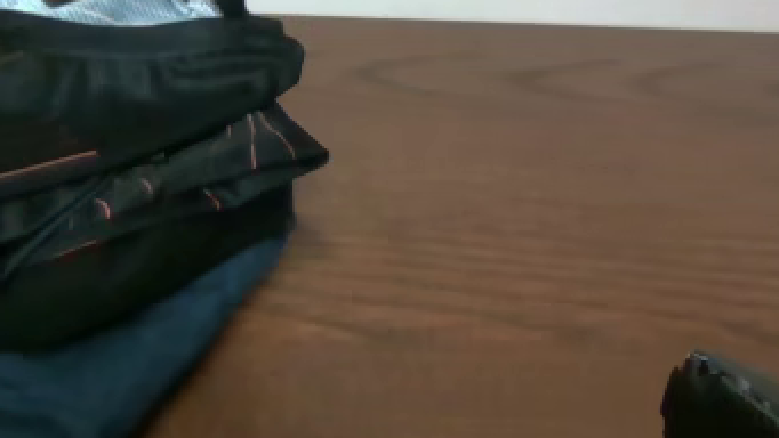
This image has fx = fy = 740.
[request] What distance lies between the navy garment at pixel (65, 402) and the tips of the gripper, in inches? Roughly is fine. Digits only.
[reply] 7
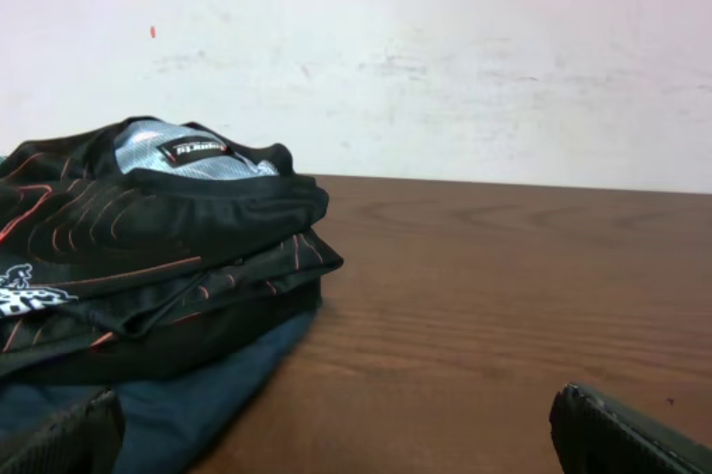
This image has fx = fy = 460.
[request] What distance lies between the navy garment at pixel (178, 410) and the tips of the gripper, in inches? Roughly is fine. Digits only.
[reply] 7
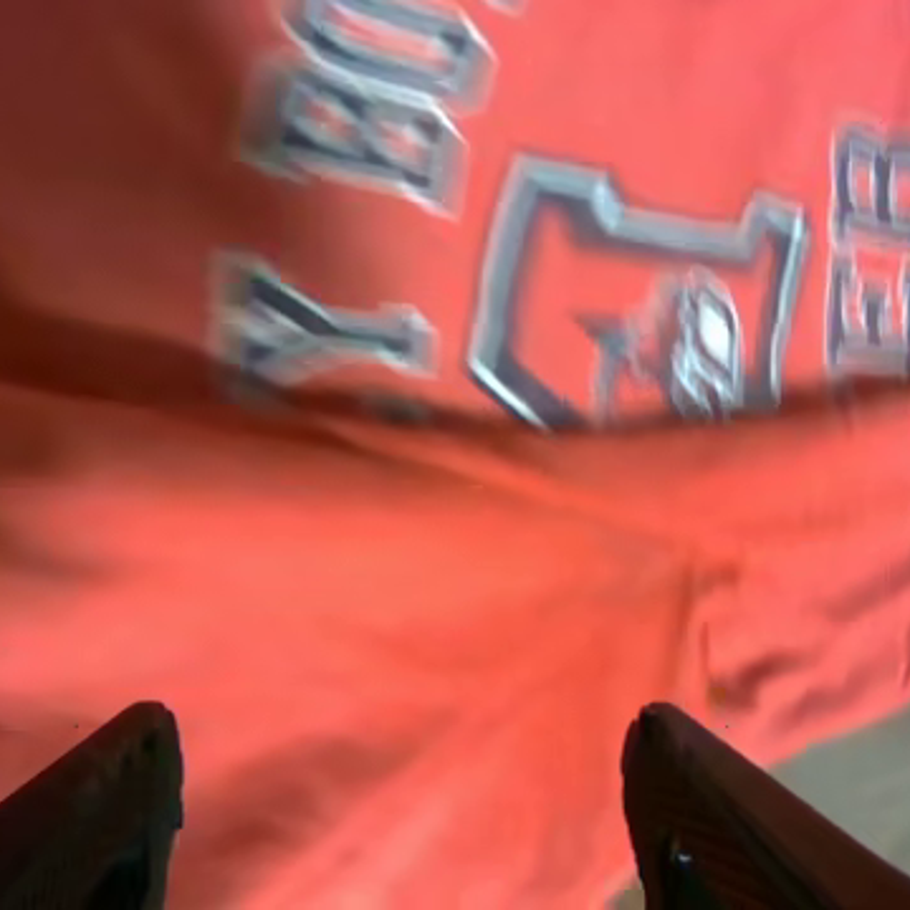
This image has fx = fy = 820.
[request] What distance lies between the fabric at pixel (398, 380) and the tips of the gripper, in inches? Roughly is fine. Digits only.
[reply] 4
